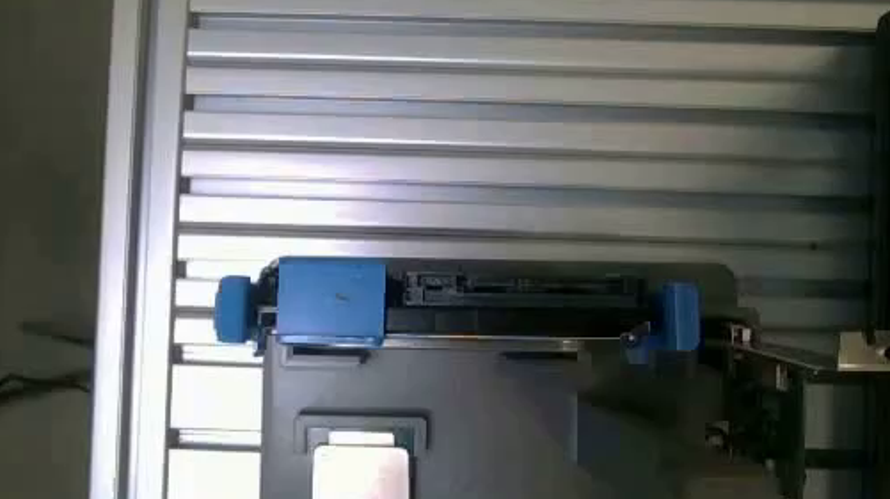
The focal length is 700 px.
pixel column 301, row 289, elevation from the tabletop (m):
0.16
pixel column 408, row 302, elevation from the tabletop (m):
0.16
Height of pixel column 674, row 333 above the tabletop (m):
0.17
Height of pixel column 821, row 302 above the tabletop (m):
0.00
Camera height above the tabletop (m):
0.33
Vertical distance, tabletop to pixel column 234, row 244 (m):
0.00
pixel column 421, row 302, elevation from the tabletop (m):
0.16
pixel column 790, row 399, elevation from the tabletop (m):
0.08
